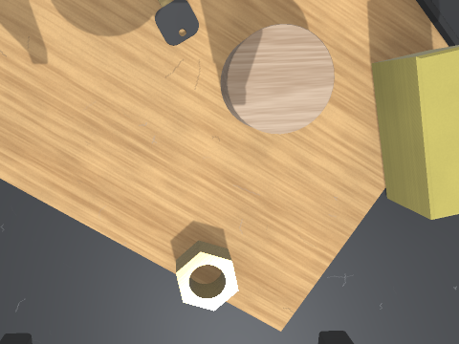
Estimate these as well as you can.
Prompt: Would lining up on the nut mean heading right? True or false?
Response: True

Prompt: Would lining up on the block mean heading right? True or false?
Response: True

Prompt: Would lining up on the cylinder mean heading right? True or false?
Response: True

Prompt: Would lining up on the spot at pixel (218, 336) mean heading right? True or false?
Response: True

Prompt: Would lining up on the spot at pixel (43, 66) mean heading right? True or false?
Response: False

Prompt: How far are the tips of the gripper jaws from the spot at pixel (179, 132)? Reply in plain English.
Response: Distance from the claw tips to the spot at pixel (179, 132) is estimated at 125 millimetres.

Prompt: Which gripper-frame move puts the fingers right at the key? Reply in plain English.
Response: To bring the fingertips to the key, the gripper must move 1 millimetre to the right, 106 millimetres up and 113 millimetres forward.

